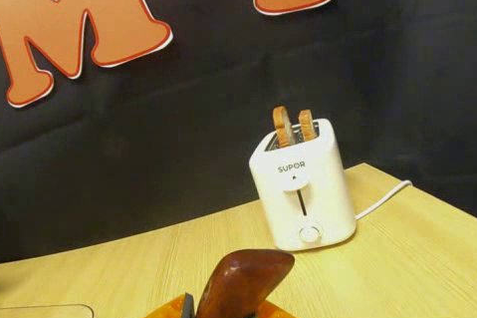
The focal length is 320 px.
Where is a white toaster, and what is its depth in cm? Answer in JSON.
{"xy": [305, 184], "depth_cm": 43.0}
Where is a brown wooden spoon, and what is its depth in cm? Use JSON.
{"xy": [249, 274], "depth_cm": 10.3}
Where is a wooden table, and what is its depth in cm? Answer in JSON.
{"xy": [448, 309], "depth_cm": 23.7}
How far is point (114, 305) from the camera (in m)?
0.464
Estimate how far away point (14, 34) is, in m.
0.545
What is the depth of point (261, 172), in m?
0.458
